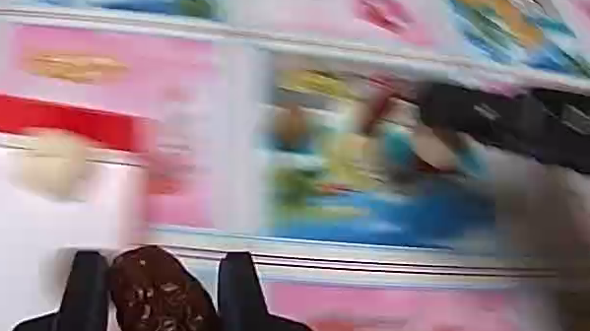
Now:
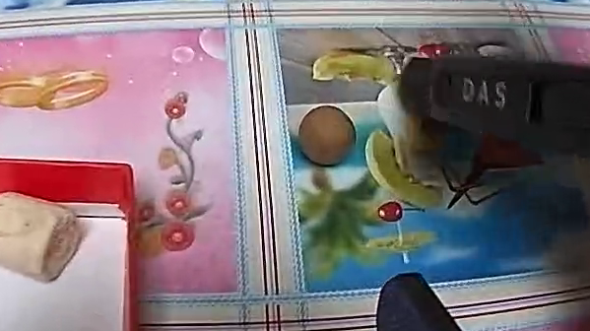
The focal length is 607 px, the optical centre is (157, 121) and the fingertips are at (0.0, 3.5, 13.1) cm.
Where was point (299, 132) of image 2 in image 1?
[271, 125]
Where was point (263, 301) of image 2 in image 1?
[234, 238]
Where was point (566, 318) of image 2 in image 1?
[473, 287]
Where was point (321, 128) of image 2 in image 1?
[289, 125]
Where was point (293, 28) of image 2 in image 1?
[275, 50]
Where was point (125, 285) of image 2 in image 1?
[133, 206]
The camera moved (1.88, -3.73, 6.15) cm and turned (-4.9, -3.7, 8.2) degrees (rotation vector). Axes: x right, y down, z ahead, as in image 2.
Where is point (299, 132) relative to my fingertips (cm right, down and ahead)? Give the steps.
In image 1: (271, 125)
Lens distortion: small
With the camera's turn undone = (271, 125) rotated by (4.9, 3.7, -8.2) degrees = (308, 53)
Disparity in y = 53 - 132 = -79 px
Pixels from centre = 53 - 121 = -68 px
Depth = (focal length · move down - pixels from centre · move ahead) / disparity = (607 · (-3.73) - (-68) · 6.15) / (-79) = (-2264.11 - (-418.2)) / (-79) = -1845.91 / (-79) = 23.4 cm
Right of the camera = (x - centre x) · depth / focal length = (299 - 157) · 23.4 / 607 = 5.5 cm
Down from the camera = (y - centre y) · depth / focal length = (132 - 121) · 23.4 / 607 = 0.4 cm
Offset = (right, down, depth) - fingertips = (5.5, 0.4, 23.4) - (0.0, 3.5, 13.1) = (5.5, -3.1, 10.3) cm
Between the fingers? no
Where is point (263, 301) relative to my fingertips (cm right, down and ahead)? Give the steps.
In image 1: (234, 238)
Lens distortion: small
With the camera's turn undone = (234, 238) rotated by (4.9, 3.7, -8.2) degrees = (285, 171)
Disparity in y = 171 - 301 = -130 px
Pixels from centre = 171 - 121 = 50 px
Depth = (focal length · move down - pixels from centre · move ahead) / disparity = (607 · (-3.73) - 50 · 6.15) / (-130) = (-2264.11 - 307.5) / (-130) = -2571.61 / (-130) = 19.8 cm
Right of the camera ≈ 3.6 cm
Down from the camera ≈ 6.2 cm
Offset = (right, down, depth) - fingertips = (3.6, 6.2, 19.8) - (0.0, 3.5, 13.1) = (3.6, 2.7, 6.7) cm
Between the fingers? no
